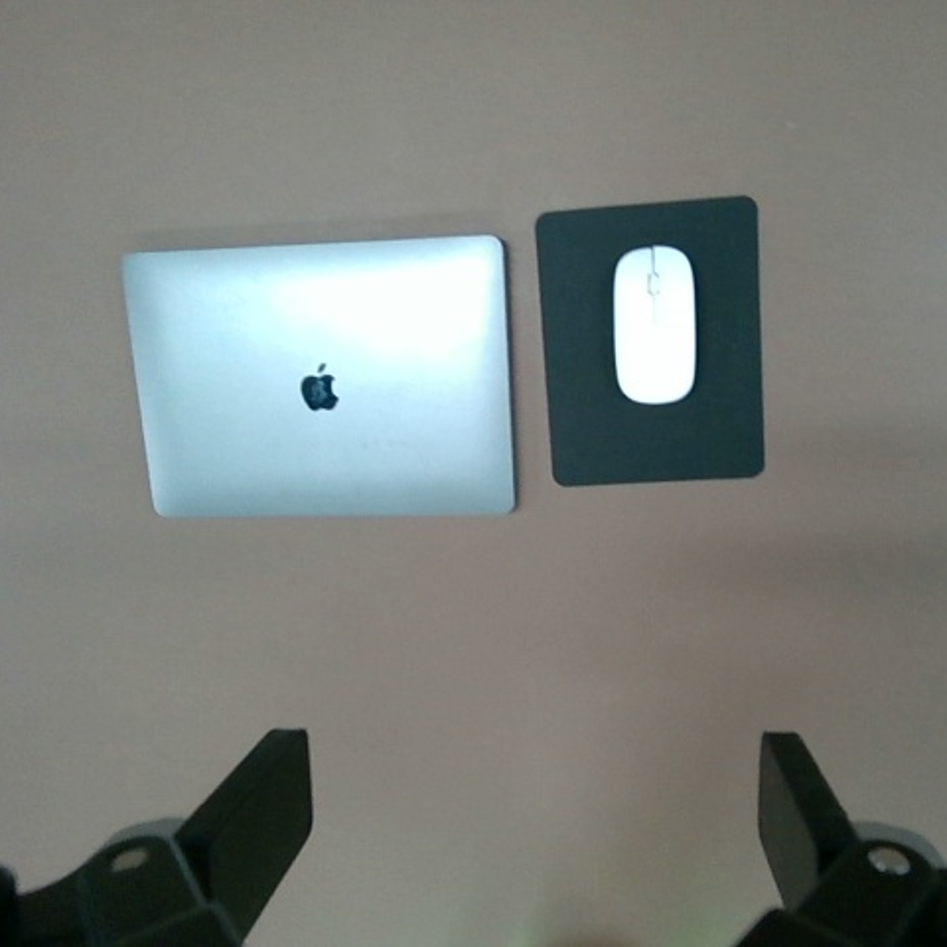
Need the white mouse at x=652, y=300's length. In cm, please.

It's 11.4 centimeters long.

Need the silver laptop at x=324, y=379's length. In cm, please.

It's 30.5 centimeters long.

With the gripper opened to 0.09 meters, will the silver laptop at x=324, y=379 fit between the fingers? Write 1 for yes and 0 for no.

0

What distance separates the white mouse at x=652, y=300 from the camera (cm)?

Somewhere near 56.2 centimeters.

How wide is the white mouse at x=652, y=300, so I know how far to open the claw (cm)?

About 6.0 centimeters.

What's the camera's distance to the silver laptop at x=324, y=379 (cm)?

About 60.0 centimeters.

